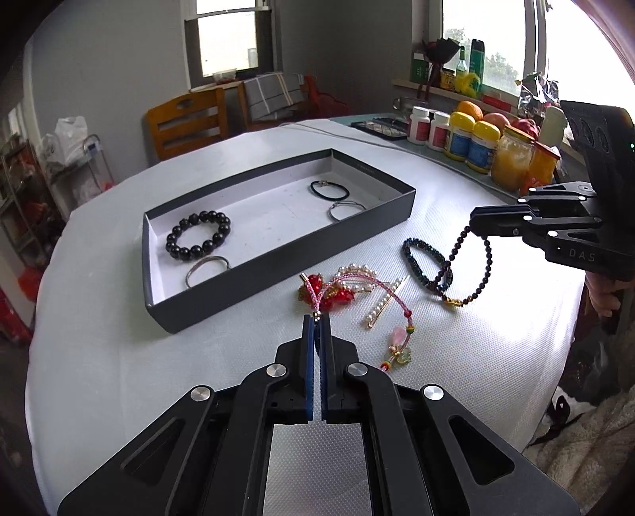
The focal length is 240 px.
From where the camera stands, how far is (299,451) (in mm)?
122

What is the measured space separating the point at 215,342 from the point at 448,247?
10.14 inches

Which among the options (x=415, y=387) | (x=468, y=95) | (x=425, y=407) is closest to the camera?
(x=425, y=407)

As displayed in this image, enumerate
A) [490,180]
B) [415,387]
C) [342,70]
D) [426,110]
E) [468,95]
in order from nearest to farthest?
1. [415,387]
2. [490,180]
3. [426,110]
4. [468,95]
5. [342,70]

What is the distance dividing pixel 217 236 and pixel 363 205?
0.601ft

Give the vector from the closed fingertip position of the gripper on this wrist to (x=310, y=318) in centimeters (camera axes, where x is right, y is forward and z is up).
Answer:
(-0.3, -1.4, 0.7)

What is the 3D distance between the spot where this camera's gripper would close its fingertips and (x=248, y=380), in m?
0.063

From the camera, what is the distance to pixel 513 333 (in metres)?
0.168

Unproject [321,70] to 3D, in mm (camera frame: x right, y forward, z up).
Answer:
(22, 1160, 1171)

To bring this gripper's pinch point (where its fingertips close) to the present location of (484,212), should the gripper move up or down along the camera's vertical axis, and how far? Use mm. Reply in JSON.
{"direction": "up", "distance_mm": 73}

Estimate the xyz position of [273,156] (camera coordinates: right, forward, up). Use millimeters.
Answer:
(-87, 450, 210)

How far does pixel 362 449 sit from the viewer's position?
12.1 centimetres

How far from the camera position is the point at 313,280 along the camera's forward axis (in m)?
0.203

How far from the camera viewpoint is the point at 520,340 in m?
0.161

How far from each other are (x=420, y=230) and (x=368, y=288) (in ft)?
0.409

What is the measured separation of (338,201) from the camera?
0.313 meters

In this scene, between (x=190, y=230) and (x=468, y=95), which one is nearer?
(x=190, y=230)

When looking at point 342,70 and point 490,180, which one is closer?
point 490,180

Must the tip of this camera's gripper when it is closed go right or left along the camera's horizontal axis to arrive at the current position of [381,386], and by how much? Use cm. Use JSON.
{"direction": "right", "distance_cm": 2.0}

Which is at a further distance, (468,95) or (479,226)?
(468,95)

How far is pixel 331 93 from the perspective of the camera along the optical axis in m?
1.195

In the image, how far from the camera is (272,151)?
475 mm

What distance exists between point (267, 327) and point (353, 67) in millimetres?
1421

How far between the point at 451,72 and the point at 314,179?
2.986 ft

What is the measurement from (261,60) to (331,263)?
1.497 m

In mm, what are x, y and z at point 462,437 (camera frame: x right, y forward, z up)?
(43, 49, -52)

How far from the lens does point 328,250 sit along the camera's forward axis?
234mm
